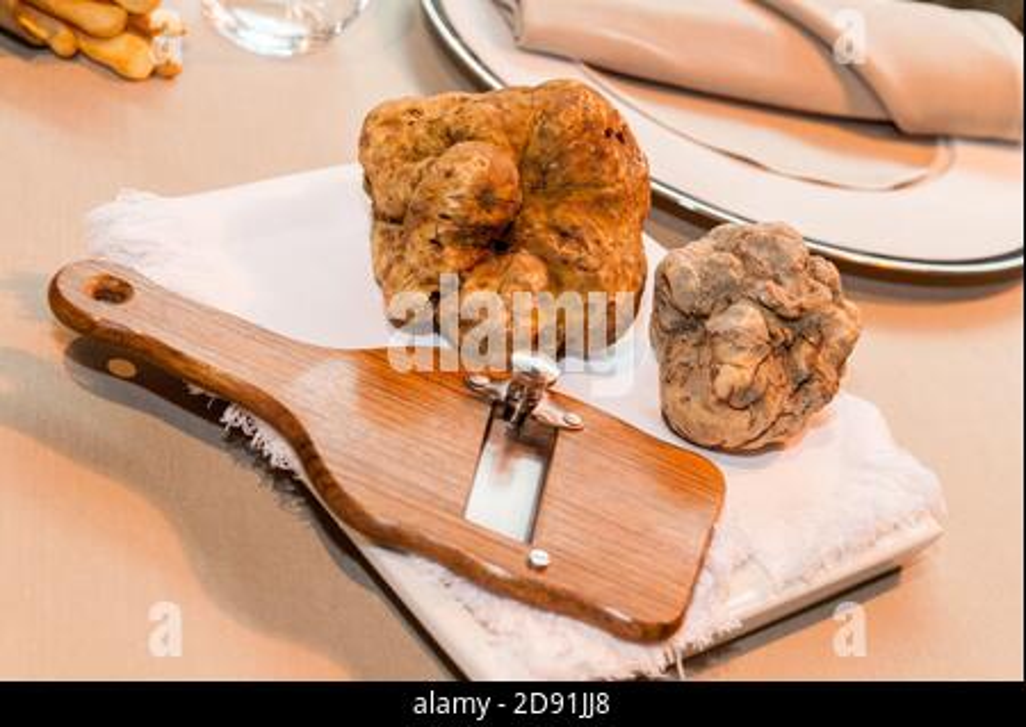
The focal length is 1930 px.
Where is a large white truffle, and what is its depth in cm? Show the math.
Location: (748, 336)
Edge pixels: (728, 450), (769, 224)
Apparent size = √((769 - 728)² + (450 - 224)²) = 230 px
True size ≈ 6.9 cm
Depth = focal length · true size / apparent size = 1930 · 6.9 / 230 = 57.9 cm
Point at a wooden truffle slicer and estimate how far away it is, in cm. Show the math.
Location: (443, 456)
Edge pixels: (51, 283), (698, 566)
Apparent size = √((698 - 51)² + (566 - 283)²) = 706 px
True size ≈ 20.1 cm
Depth = focal length · true size / apparent size = 1930 · 20.1 / 706 = 54.9 cm
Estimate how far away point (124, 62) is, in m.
0.711
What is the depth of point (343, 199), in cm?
64.2
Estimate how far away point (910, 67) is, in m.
0.777
